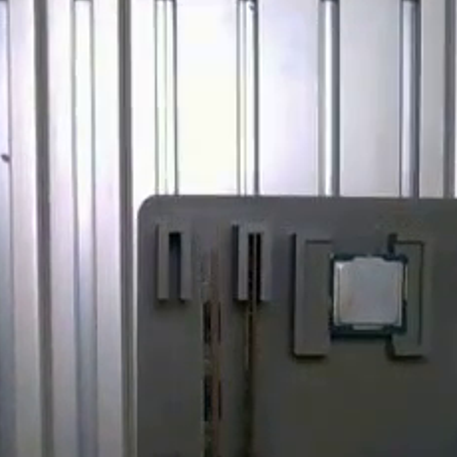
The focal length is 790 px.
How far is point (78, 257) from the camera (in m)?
0.377
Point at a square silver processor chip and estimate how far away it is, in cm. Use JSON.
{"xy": [366, 281], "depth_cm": 36.1}
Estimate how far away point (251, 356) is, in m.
0.371
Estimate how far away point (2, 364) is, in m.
0.380
